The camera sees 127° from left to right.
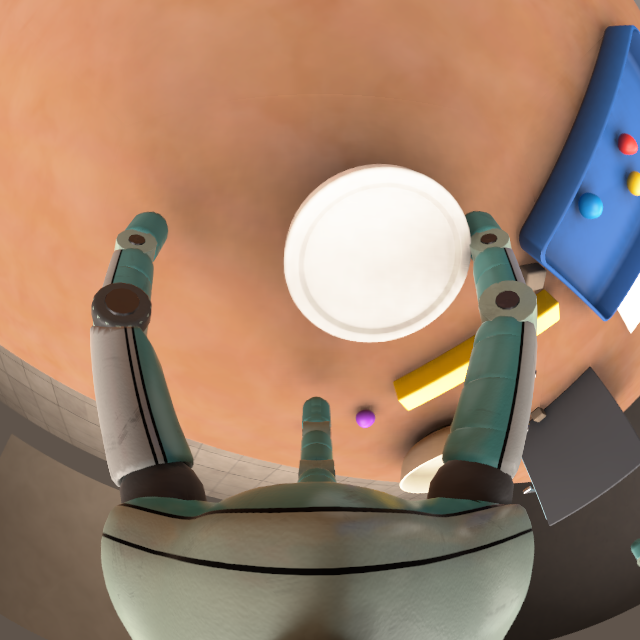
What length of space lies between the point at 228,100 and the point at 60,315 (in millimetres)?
196

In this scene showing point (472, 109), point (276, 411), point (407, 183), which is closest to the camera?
point (407, 183)

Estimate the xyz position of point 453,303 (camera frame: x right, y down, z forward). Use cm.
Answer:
(8.7, -1.1, 17.3)

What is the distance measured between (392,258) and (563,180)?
125 millimetres

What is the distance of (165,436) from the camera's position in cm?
4.9

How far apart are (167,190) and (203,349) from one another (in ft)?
0.350

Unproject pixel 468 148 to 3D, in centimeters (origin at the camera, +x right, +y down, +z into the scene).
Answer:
(7.6, -8.8, 11.5)

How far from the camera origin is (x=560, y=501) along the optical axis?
0.650ft

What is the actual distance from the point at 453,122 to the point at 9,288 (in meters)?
0.335

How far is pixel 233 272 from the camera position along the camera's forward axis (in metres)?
0.152

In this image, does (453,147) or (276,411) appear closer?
(453,147)

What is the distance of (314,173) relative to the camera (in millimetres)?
124

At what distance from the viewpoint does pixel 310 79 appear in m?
0.096

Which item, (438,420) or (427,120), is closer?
(427,120)

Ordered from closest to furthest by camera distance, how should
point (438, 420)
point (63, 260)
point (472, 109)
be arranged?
point (472, 109) → point (63, 260) → point (438, 420)

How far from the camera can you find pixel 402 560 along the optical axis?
0.022 meters

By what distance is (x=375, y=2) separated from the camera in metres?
0.070

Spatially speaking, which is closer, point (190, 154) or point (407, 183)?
point (407, 183)

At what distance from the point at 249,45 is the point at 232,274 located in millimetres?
120

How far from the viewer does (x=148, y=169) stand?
113 mm

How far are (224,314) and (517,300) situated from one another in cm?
15.2

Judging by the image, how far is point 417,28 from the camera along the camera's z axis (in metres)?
0.078

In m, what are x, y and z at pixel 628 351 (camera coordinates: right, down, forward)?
(0.440, 0.045, 0.237)
